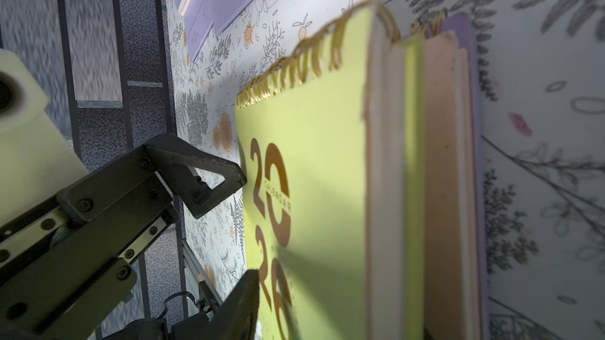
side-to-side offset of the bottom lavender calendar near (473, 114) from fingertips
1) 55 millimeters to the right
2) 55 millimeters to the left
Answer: 1
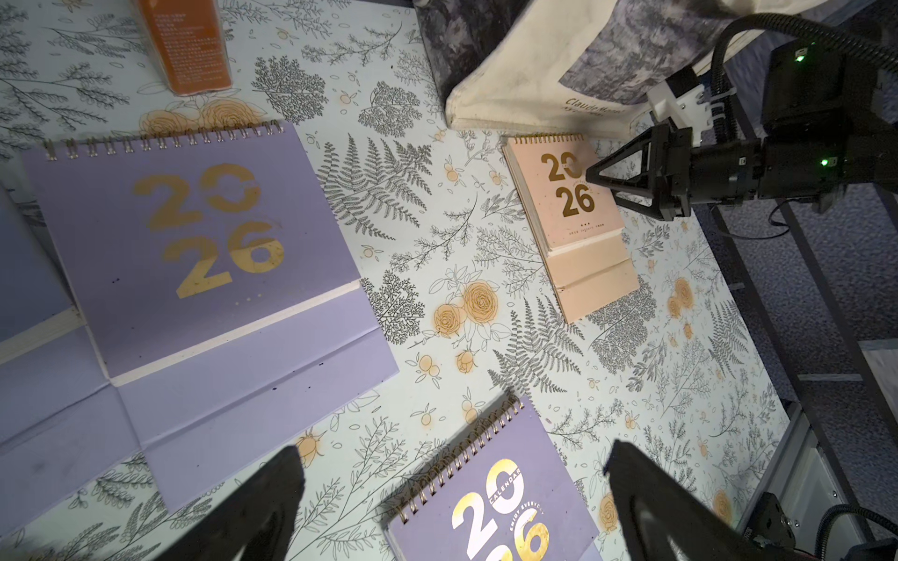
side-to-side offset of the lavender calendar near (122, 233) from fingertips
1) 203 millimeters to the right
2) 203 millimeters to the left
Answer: 2
